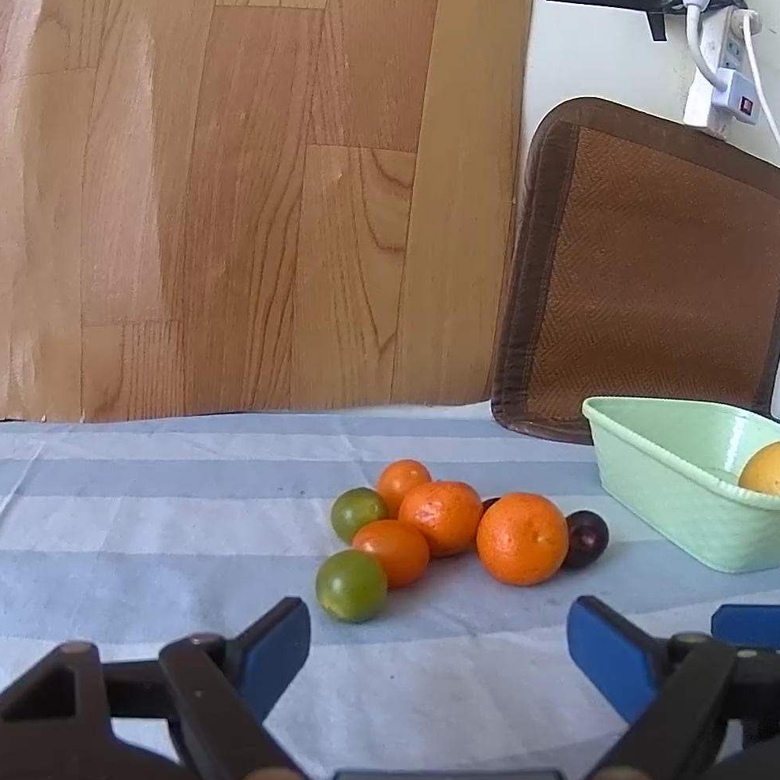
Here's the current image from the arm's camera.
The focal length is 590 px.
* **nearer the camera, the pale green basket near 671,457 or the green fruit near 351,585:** the green fruit
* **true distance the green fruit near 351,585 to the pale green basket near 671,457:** 7.0 inches
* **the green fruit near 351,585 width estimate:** 1.1 inches
